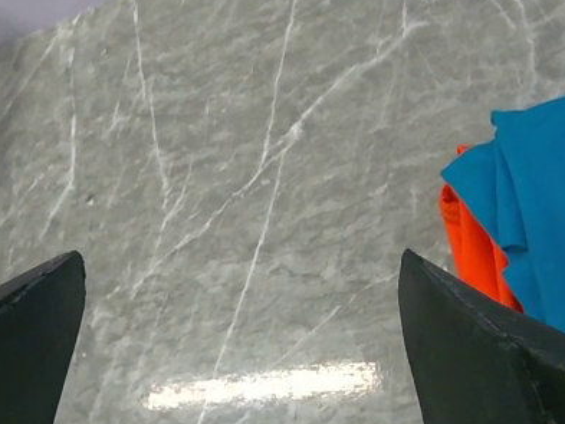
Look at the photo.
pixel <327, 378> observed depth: 423 mm
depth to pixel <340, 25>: 540 mm
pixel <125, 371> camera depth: 492 mm
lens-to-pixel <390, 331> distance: 417 mm
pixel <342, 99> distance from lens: 507 mm
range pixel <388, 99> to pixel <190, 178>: 199 mm
